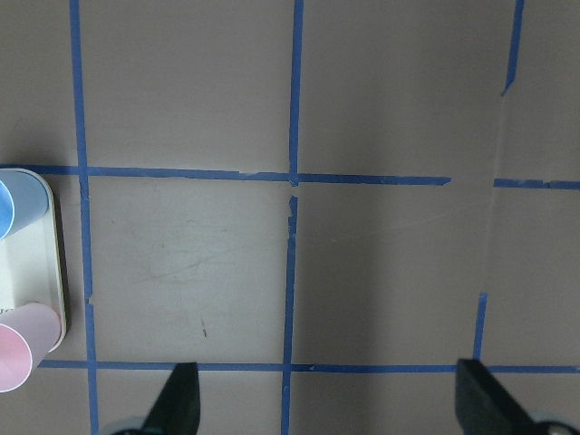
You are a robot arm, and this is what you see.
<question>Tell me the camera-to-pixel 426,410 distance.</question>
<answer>0.550 m</answer>
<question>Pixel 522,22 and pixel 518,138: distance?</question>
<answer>0.127 m</answer>
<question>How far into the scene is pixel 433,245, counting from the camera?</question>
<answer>0.510 m</answer>
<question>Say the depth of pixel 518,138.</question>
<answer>0.491 m</answer>
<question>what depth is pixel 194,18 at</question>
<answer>0.454 m</answer>
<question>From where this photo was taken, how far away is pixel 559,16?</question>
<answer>0.468 m</answer>
